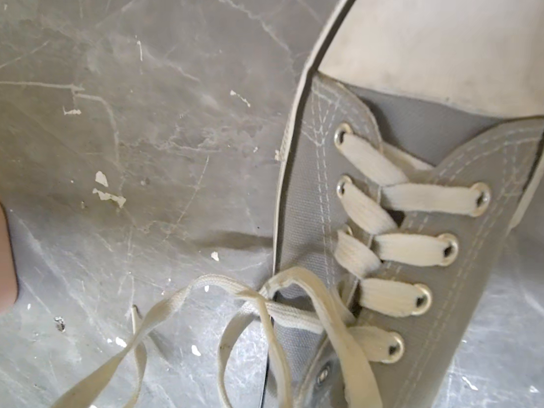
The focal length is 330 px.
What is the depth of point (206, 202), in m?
0.17
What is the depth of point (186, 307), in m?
0.19
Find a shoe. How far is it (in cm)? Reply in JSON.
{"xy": [432, 99], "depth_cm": 9.8}
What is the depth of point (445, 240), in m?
0.10
